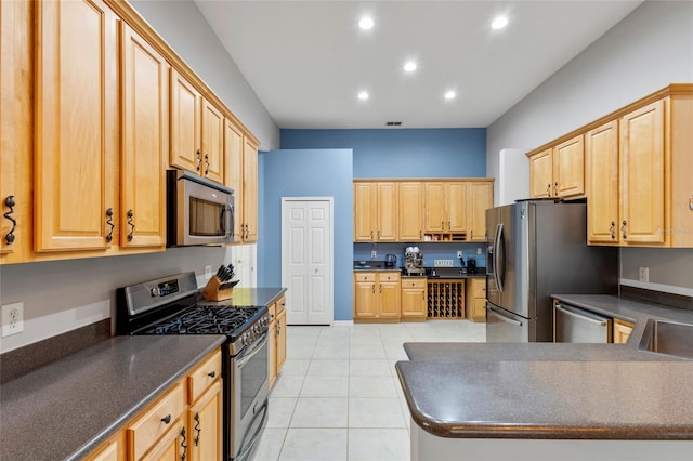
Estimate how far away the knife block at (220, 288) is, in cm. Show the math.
Edges: (204, 298), (238, 281)
Physical span: about 33.1 cm
Span in the image = sqrt((238 - 204)^2 + (298 - 281)^2) = 38 px
Focal length: about 330 px
Distance = focal length * physical span / span in the image = 330 * 33.1 / 38 = 287.4 cm
